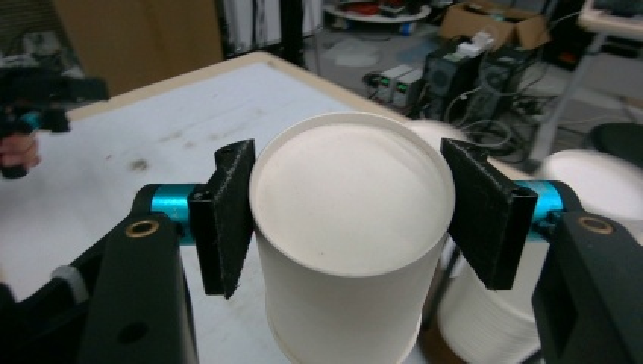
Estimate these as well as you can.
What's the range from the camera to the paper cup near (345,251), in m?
It's about 0.081 m away.
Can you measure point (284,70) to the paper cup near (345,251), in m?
Around 0.718 m.
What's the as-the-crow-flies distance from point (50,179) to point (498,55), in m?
Straight line: 1.875 m.
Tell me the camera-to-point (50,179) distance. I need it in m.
Roughly 0.430 m.
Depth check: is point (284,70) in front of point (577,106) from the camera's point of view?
Yes.
